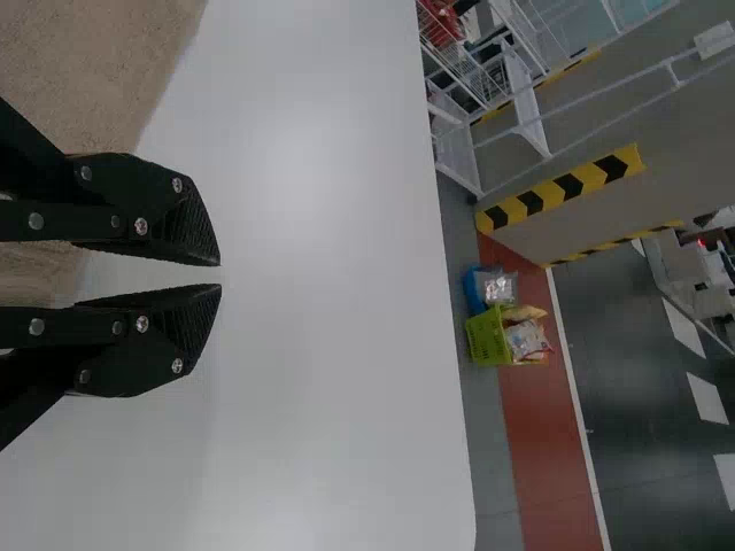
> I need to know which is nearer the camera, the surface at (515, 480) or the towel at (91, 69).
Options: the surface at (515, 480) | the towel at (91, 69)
the towel at (91, 69)
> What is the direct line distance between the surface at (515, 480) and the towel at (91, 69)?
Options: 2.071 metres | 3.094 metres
2.071 metres
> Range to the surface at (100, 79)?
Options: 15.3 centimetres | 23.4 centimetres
23.4 centimetres
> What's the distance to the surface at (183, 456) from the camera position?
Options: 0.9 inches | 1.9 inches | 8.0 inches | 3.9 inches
8.0 inches
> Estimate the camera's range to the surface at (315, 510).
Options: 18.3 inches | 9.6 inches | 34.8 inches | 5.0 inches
9.6 inches
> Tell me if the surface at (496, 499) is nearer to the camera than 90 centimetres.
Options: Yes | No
No
